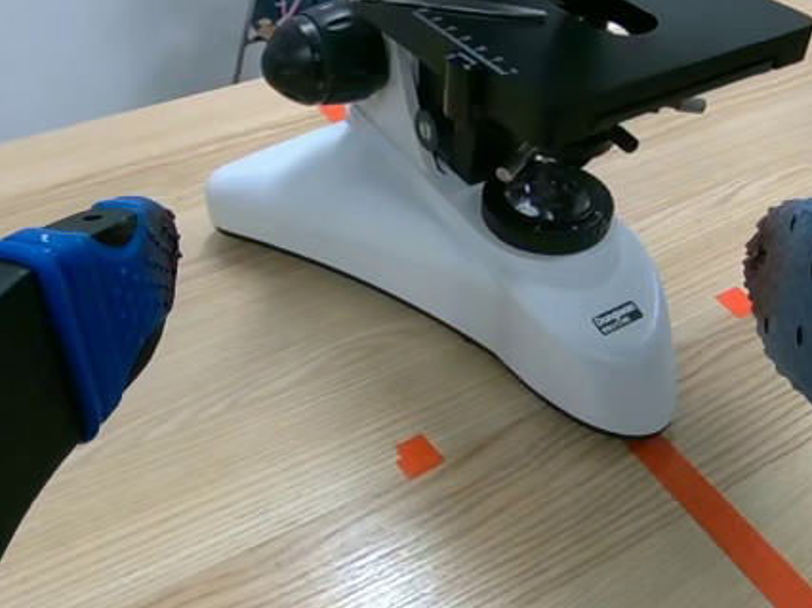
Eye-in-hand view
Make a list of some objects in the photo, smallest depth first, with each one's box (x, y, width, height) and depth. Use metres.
1. orange tape: [398, 435, 46, 45], 0.354 m
2. orange tape: [717, 288, 36, 30], 0.433 m

